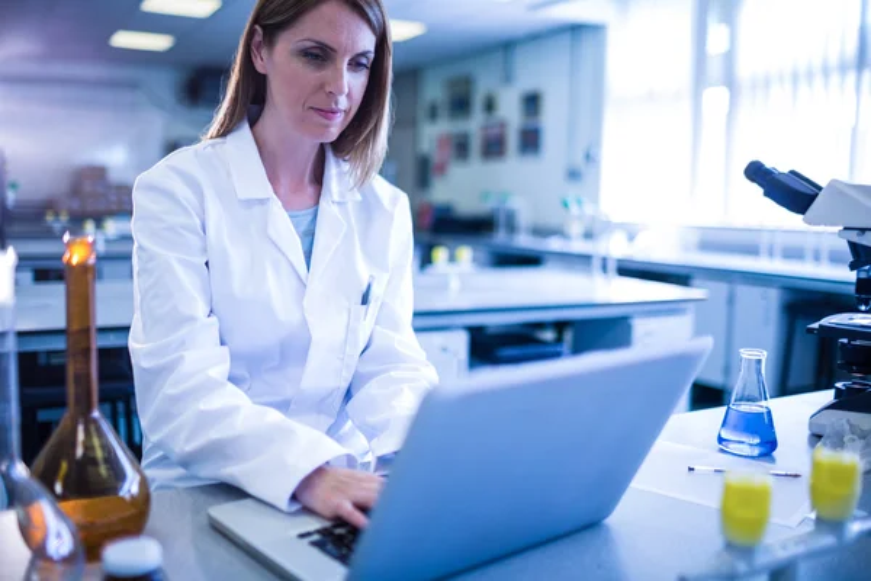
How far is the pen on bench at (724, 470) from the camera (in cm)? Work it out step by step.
Edges: (687, 468), (801, 475)
Physical size ≈ 17.6 cm
Size in pixels = √((801 - 687)² + (475 - 468)²) = 114 px
Focal length ≈ 780 px
Distance = focal length × physical size / size in pixels = 780 × 17.6 / 114 = 120.4 cm
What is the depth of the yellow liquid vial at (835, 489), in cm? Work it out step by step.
Edges: (835, 451), (835, 521)
Physical size ≈ 6.6 cm
Size in pixels = 521 - 451 = 70 px
Distance = focal length × physical size / size in pixels = 780 × 6.6 / 70 = 73.5 cm
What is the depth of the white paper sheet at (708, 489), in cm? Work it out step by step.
Edges: (639, 468), (811, 513)
Physical size ≈ 26.4 cm
Size in pixels = √((811 - 639)² + (513 - 468)²) = 178 px
Distance = focal length × physical size / size in pixels = 780 × 26.4 / 178 = 115.7 cm
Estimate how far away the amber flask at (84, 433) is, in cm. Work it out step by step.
Edges: (69, 236), (135, 535)
Physical size ≈ 30.8 cm
Size in pixels = √((135 - 69)² + (535 - 236)²) = 306 px
Distance = focal length × physical size / size in pixels = 780 × 30.8 / 306 = 78.5 cm
